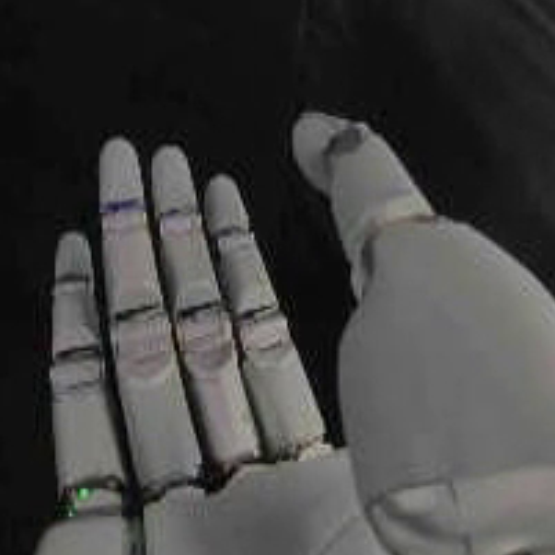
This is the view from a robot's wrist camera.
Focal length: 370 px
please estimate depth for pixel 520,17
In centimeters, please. It's roughly 90.4cm from the lens.
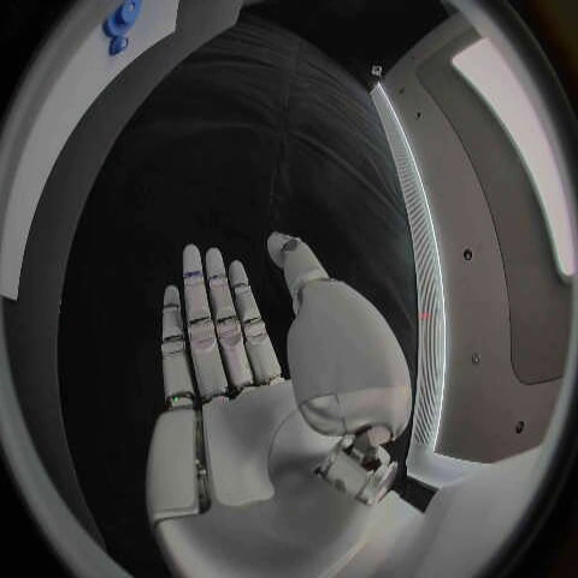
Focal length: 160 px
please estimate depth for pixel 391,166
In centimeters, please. It's roughly 142.9cm from the lens.
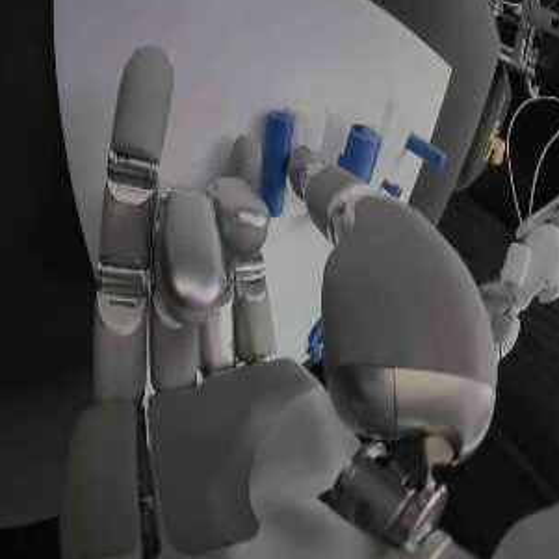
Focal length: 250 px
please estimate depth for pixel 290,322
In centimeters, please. It's roughly 27.7cm from the lens.
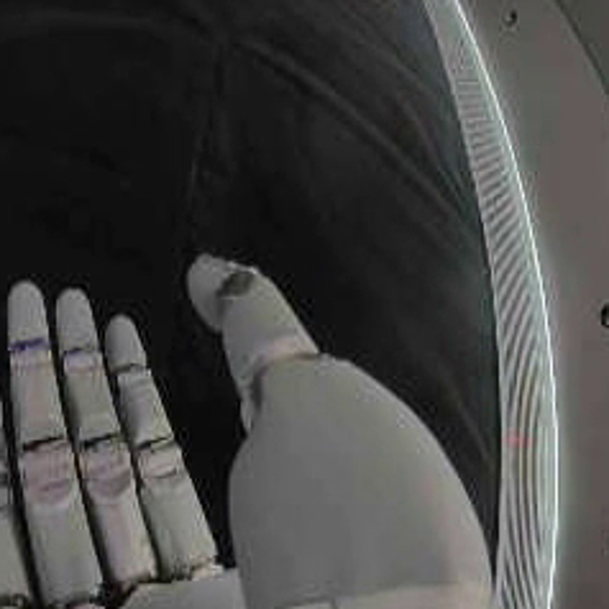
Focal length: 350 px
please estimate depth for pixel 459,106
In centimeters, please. It's roughly 200.0cm from the lens.
